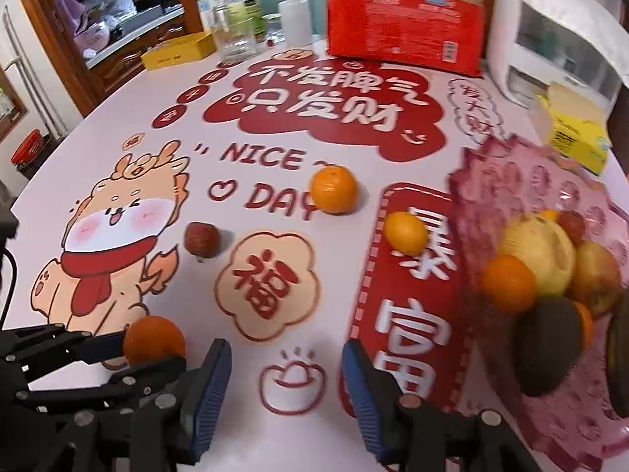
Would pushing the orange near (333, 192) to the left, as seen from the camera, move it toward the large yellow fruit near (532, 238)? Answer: no
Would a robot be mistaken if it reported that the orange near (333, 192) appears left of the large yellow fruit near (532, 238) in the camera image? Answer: no
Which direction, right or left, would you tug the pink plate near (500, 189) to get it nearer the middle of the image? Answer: left
